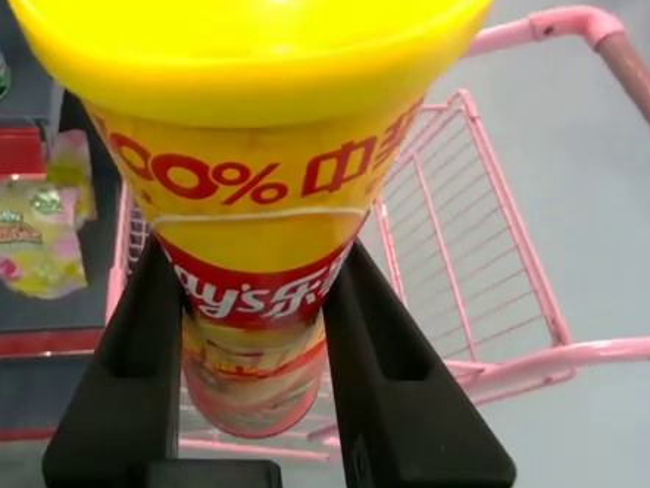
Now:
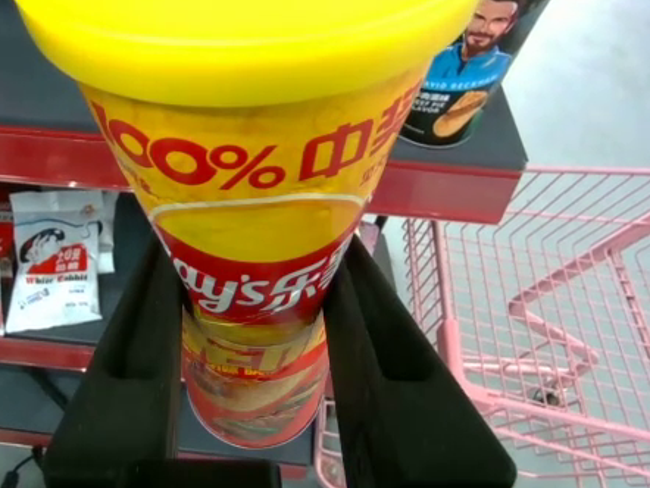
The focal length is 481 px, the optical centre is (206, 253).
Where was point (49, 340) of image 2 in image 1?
out of view
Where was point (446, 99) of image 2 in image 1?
out of view
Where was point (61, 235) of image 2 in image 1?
out of view
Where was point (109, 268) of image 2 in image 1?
out of view
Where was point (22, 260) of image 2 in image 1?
out of view
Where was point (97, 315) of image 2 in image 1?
out of view
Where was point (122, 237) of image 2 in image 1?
out of view
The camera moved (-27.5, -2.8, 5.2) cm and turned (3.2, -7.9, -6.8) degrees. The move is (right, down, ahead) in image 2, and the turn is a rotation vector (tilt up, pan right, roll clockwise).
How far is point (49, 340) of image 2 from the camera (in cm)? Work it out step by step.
Match in image 1: out of view, so can't triangulate
Estimated depth ≈ 69.3 cm
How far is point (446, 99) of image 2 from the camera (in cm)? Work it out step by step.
Match in image 1: out of view, so can't triangulate
Estimated depth ≈ 29.2 cm
